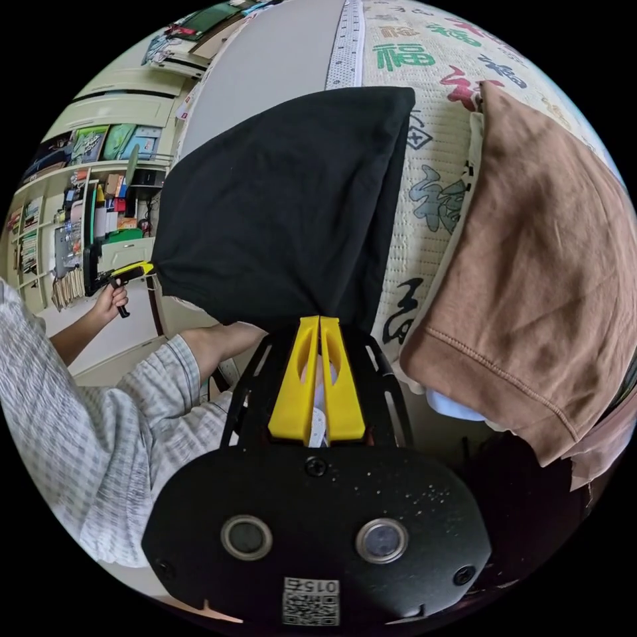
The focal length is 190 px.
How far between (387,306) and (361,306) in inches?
1.30

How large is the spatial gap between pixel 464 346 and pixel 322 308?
176 mm

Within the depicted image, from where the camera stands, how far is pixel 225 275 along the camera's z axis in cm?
31.5

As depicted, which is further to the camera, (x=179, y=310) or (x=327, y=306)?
(x=179, y=310)

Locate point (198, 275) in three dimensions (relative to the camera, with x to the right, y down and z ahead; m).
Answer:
(-0.268, -0.104, 0.356)

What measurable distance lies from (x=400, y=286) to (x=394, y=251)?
1.68 inches

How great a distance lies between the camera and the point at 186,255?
13.88 inches

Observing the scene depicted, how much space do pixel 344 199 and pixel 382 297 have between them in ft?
0.42

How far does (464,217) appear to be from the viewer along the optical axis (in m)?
0.14

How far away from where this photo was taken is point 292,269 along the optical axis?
0.25 meters

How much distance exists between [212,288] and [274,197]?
228 millimetres

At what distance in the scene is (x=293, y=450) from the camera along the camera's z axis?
0.05m

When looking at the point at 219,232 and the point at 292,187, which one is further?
the point at 219,232

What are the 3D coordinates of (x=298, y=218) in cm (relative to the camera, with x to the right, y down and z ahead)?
(-2.7, -13.6, 22.1)

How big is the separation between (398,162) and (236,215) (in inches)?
9.85

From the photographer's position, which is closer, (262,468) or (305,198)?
(262,468)

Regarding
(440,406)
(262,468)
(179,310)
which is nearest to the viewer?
(262,468)

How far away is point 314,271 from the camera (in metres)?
0.24

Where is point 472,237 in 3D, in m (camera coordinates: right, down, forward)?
(0.136, -0.076, 0.123)

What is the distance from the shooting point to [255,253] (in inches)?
10.63

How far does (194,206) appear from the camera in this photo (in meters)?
0.30

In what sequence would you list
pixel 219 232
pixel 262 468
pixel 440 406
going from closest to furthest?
pixel 262 468, pixel 440 406, pixel 219 232

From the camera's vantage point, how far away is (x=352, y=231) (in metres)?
0.20
